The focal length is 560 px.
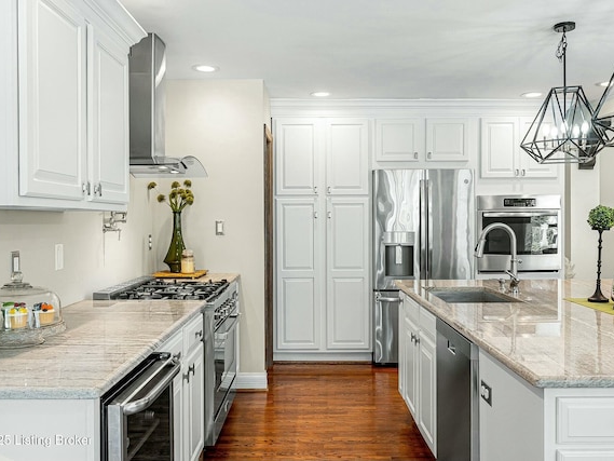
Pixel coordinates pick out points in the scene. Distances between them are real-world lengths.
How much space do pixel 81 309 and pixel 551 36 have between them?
10.0 feet

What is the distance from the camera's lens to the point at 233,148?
4369 mm

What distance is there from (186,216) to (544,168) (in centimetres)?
328

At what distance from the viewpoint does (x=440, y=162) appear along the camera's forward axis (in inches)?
205

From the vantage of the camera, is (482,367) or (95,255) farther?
(95,255)

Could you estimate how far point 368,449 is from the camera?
3.23 m

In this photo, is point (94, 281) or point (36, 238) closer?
point (36, 238)

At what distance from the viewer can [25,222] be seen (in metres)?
2.36

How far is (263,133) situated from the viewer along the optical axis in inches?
173

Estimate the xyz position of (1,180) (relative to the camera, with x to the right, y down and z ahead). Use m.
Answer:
(-0.91, -0.15, 1.69)

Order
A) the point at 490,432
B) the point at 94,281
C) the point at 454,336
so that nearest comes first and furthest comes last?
the point at 490,432, the point at 454,336, the point at 94,281

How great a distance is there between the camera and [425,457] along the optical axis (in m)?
3.12

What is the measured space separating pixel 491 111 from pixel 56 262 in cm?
405

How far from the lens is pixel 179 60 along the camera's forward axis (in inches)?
153

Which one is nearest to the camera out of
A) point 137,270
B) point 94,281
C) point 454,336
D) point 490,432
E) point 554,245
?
point 490,432

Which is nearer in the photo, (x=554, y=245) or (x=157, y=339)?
(x=157, y=339)

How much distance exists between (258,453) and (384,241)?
7.90 feet

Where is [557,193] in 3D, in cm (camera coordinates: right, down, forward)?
(234, -34, 522)

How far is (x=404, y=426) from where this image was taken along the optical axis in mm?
3568

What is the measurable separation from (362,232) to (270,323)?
1175mm

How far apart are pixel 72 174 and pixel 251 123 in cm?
241

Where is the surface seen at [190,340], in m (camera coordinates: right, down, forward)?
(-0.54, 0.51, 2.62)

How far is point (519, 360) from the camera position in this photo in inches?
67.8
